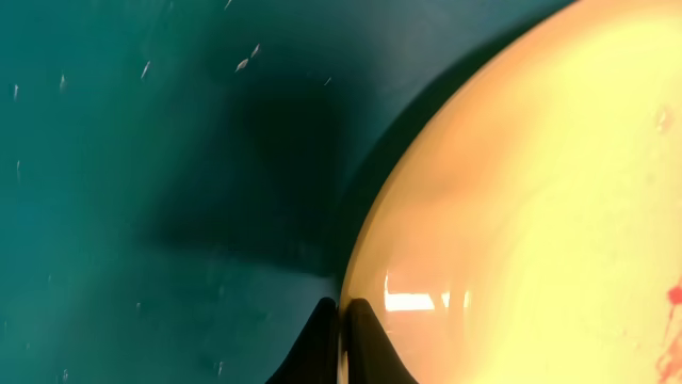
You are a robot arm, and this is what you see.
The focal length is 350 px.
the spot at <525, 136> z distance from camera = 9.4 cm
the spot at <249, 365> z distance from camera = 11.8 cm
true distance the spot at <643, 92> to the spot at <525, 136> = 3.6 cm
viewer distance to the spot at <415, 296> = 10.5 cm
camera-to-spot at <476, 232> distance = 10.0 cm
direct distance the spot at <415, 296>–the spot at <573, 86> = 7.3 cm
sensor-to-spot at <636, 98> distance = 9.5 cm
